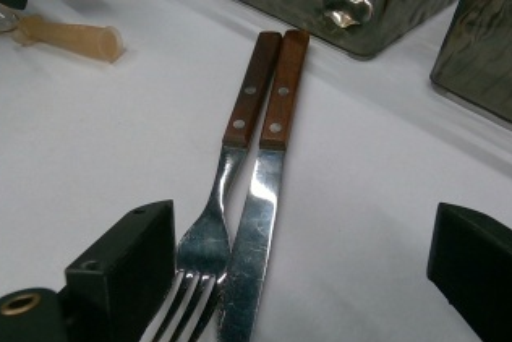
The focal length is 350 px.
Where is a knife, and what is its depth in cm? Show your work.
Location: (247, 269)
Edge pixels: (246, 205), (276, 212)
Size in the image = sqrt((276 - 246)^2 + (212 - 205)^2) = 31 px
Real size ≈ 1.3 cm
Distance = focal length * real size / size in the image = 350 * 1.3 / 31 = 14.7 cm
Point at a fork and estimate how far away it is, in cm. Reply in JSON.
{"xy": [203, 252], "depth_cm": 14.1}
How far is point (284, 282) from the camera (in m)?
0.135
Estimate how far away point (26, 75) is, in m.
0.225
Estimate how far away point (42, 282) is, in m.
0.137
